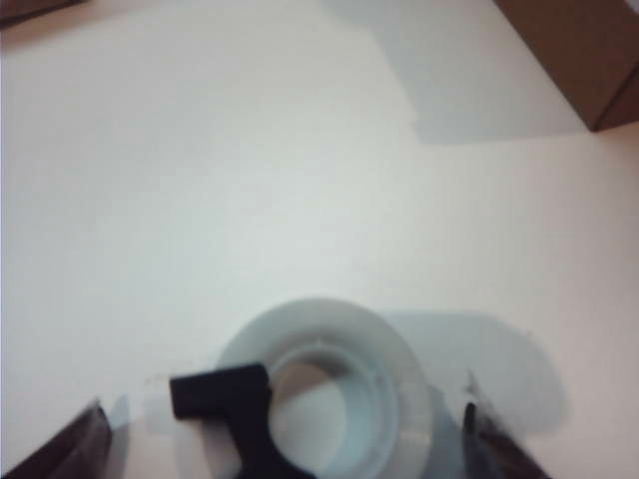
(1) How far away is the tape located at 399,384 from the hand's fingertips?
A. 2.8 centimeters
B. 0.4 centimeters
C. 0.7 centimeters
D. 1.4 centimeters
Solution: A
